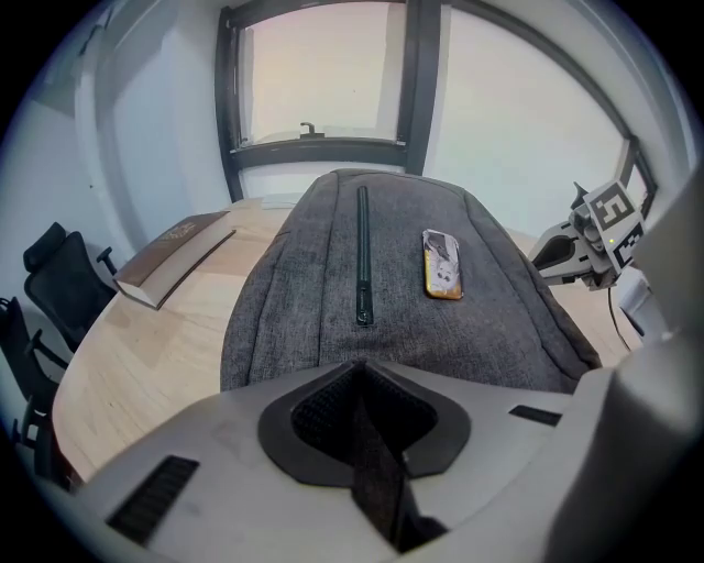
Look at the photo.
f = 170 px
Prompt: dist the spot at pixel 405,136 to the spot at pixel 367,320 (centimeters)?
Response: about 75.0 cm

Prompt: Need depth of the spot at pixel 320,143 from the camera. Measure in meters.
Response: about 0.590 m

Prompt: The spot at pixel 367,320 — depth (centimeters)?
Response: about 12.8 cm

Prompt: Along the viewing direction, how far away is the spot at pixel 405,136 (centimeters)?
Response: about 52.3 cm

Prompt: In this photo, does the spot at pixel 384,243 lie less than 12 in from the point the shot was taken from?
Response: yes

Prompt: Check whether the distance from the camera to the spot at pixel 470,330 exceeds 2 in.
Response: yes

